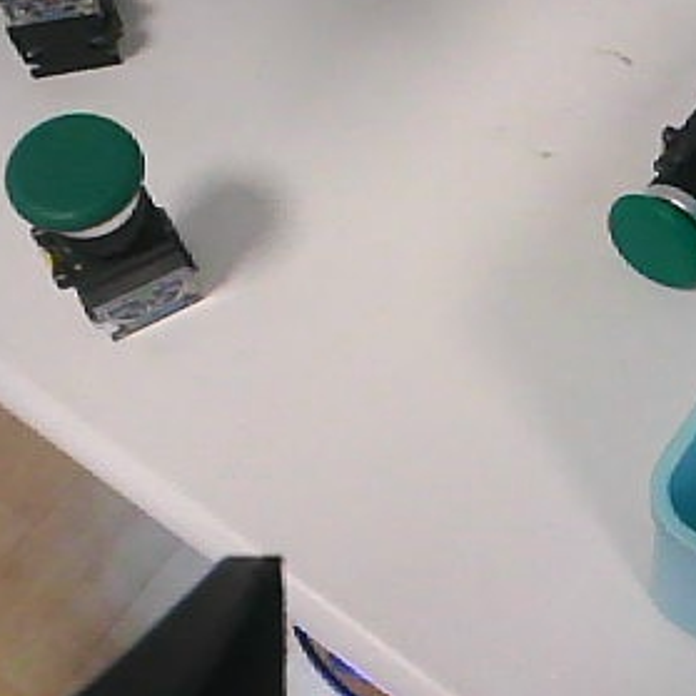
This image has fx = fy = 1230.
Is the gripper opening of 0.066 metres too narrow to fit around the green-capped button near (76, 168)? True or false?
False
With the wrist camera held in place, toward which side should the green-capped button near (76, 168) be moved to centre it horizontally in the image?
right
